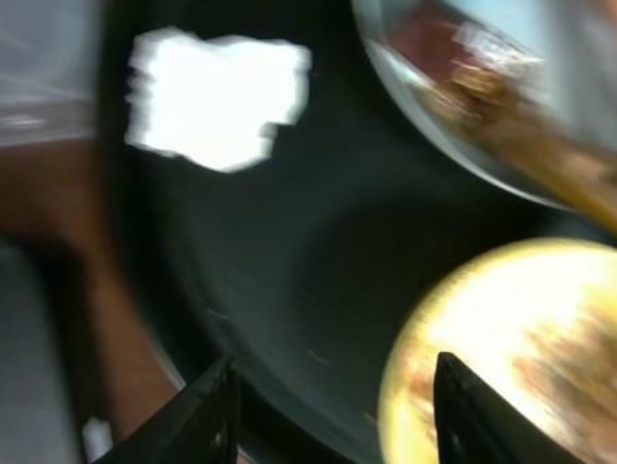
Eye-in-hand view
- What's the depth to the white tissue? Spell it out.
- Nineteen centimetres
- How wide is the white tissue where the fingers would close on it? Spell it out.
- Seven centimetres
